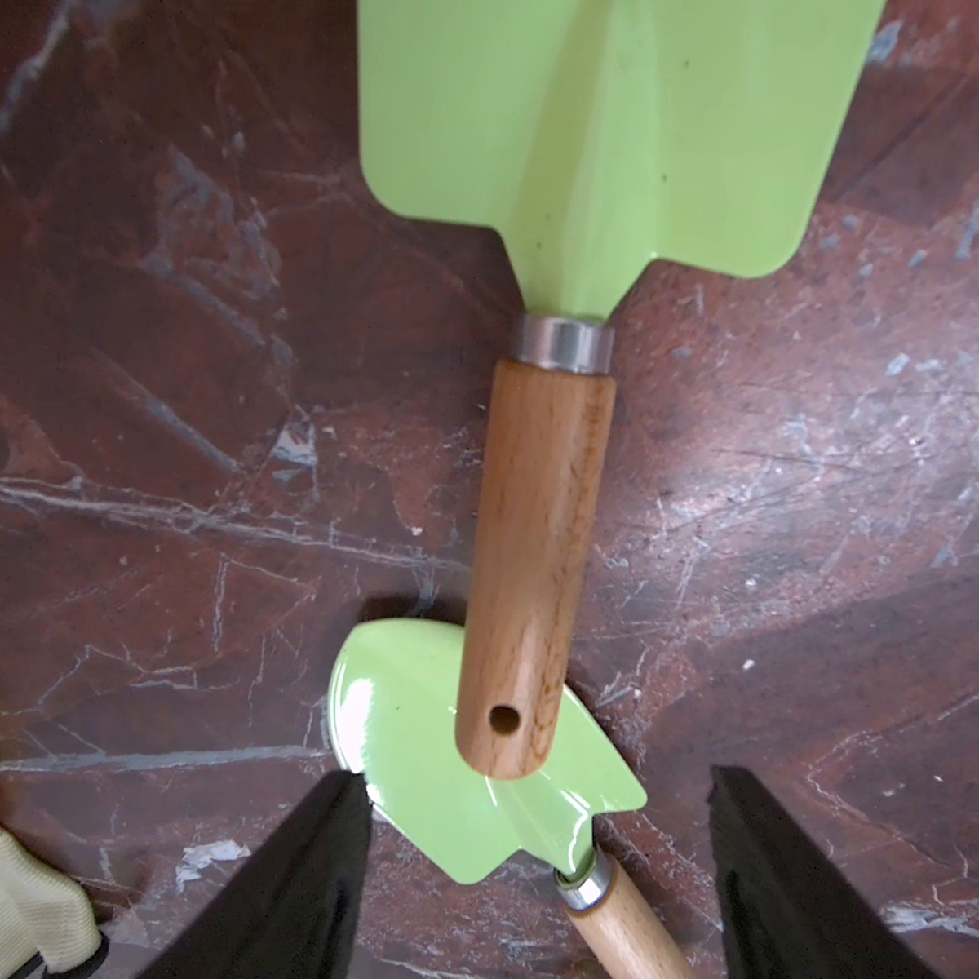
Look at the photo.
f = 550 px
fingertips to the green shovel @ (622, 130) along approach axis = 0.039 m
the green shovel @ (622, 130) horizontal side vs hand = right
